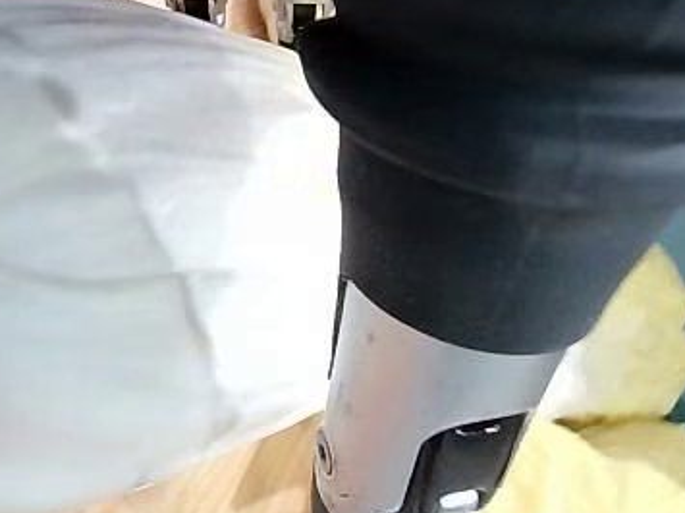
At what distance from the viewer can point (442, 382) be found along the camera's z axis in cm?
6.9

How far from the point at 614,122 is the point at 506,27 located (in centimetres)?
1.4

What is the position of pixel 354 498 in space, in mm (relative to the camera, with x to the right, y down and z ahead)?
(1, 31, 78)

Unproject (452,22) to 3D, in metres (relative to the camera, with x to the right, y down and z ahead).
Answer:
(0.009, -0.020, 0.052)

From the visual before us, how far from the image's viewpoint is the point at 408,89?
57 millimetres

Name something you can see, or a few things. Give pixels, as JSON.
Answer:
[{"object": "cabbage", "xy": [14, 282]}]

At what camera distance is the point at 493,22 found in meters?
0.050

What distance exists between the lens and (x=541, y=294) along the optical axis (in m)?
0.065

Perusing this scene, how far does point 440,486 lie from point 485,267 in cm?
2.9

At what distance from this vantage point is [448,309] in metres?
0.067

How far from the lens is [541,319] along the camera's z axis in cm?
6.7

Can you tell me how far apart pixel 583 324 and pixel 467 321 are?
0.041 feet

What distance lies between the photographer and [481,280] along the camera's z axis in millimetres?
65

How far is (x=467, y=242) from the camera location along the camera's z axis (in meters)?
0.063
